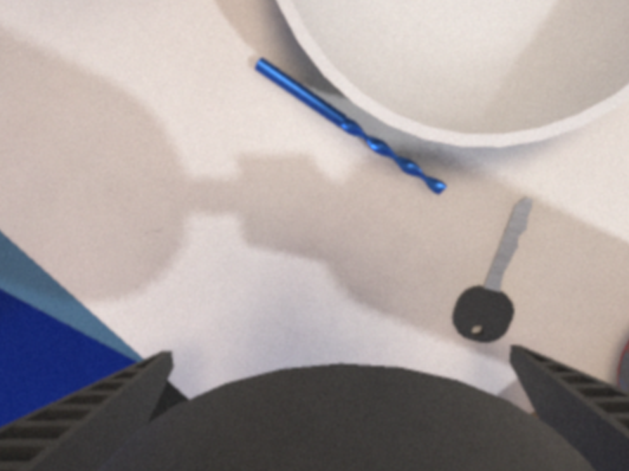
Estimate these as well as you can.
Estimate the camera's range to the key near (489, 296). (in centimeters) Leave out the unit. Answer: 15.6
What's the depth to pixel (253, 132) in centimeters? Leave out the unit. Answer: 15.3
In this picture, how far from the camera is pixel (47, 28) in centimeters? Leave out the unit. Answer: 15.1
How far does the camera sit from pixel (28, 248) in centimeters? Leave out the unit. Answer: 16.9
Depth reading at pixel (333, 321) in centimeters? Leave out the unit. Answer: 16.6
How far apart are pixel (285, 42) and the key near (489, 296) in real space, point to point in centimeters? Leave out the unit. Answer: 10.4
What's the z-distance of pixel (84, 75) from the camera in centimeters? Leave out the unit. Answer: 15.3
